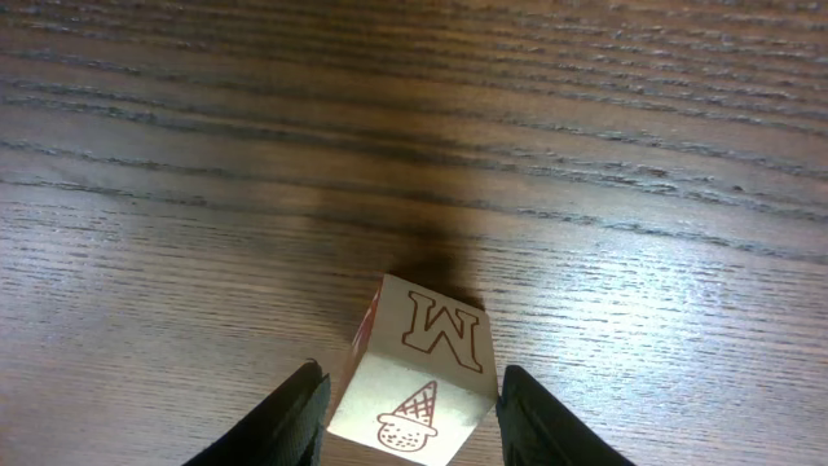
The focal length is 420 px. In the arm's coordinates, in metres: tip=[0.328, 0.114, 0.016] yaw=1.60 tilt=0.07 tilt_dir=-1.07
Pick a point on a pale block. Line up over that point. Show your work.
Pale block: pixel (418, 396)
Spot straight below the gripper: (409, 385)
Offset right in the image ~ 0.002 m
Offset up in the image ~ 0.004 m
Image right, in the arm's axes = (cos(yaw), sin(yaw)) = (cos(1.60), sin(1.60)) = (-0.029, 1.000)
Image up, in the arm's axes = (-sin(yaw), cos(yaw)) = (-1.000, -0.029)
Move = offset right * image right + offset up * image up = 0.002 * (-0.029, 1.000) + 0.004 * (-1.000, -0.029) = (-0.004, 0.002) m
Target = tip + move = (0.328, 0.114) + (-0.004, 0.002) = (0.324, 0.116) m
Length of the move = sqrt((-0.004)**2 + 0.002**2) = 0.004 m
Already lined up (within 0.02 m)? 0.004 < 0.02, so yes
